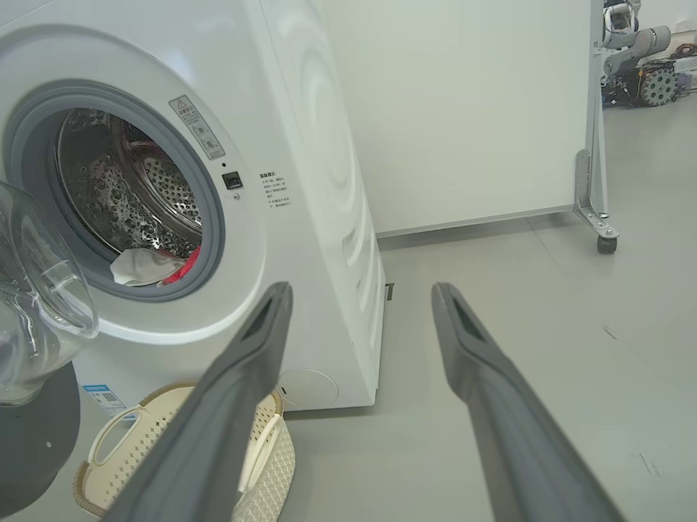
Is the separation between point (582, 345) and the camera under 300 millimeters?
No.

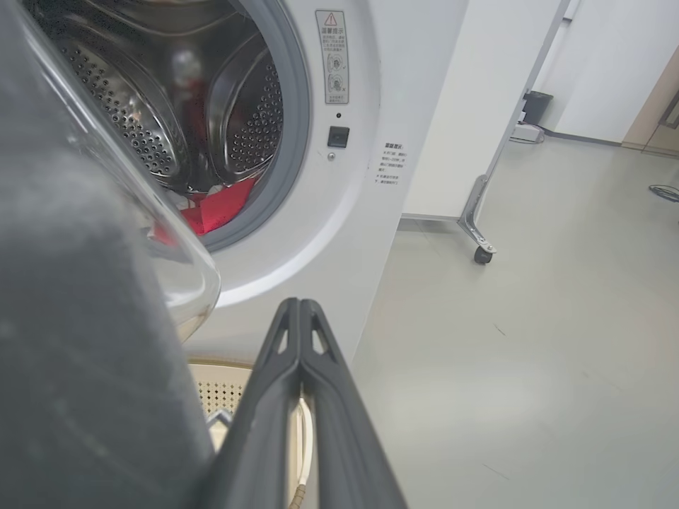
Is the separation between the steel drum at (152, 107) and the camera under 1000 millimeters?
Yes.

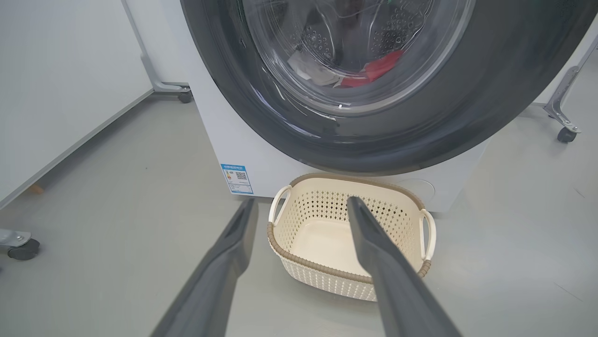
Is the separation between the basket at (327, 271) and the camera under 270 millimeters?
No.

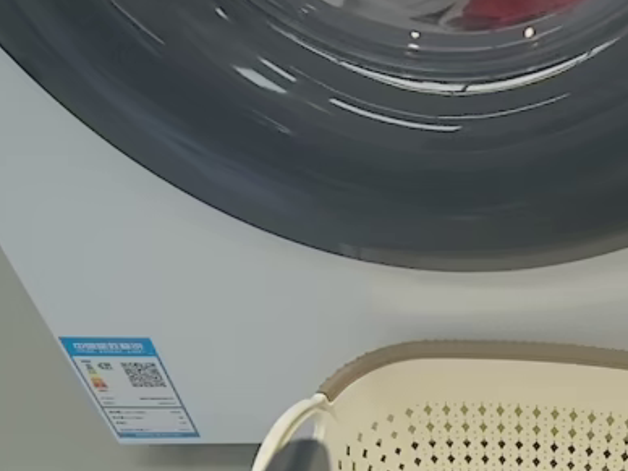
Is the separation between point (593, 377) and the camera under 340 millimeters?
No.

